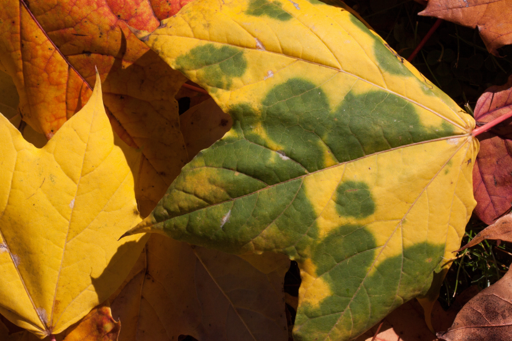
the depth at the red leaf stem located at (424, 39)? Answer: About 15.4 centimeters.
Tell me how far into the scene the spot at (398, 177) sits, measured from the camera. Answer: About 11.5 centimeters.
For the log: distance between the red leaf stem located at (424, 39) and the spot at (398, 177)? Answer: About 6.6 centimeters.
So how far away from us is the spot at (369, 265) in this picture? Answer: About 11.5 centimeters.
How far are the spot at (379, 91) and the spot at (369, 265) from each other? Answer: About 4.7 centimeters.
How far back from the lens is the spot at (379, 91)? Answer: About 11.6 centimeters.
camera to the spot at (222, 192) distance pls Answer: About 11.1 centimeters.
